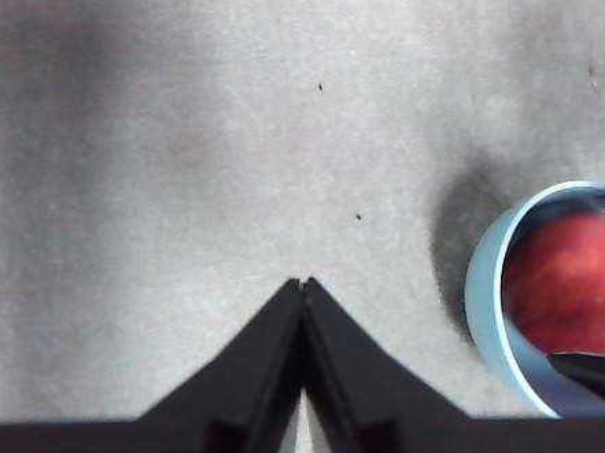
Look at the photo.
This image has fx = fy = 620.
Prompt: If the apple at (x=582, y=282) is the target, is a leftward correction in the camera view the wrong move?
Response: yes

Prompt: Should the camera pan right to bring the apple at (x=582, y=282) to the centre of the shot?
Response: yes

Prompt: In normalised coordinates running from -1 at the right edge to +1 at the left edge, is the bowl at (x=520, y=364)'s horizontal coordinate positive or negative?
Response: negative

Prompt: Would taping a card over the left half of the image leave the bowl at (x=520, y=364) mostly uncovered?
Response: yes

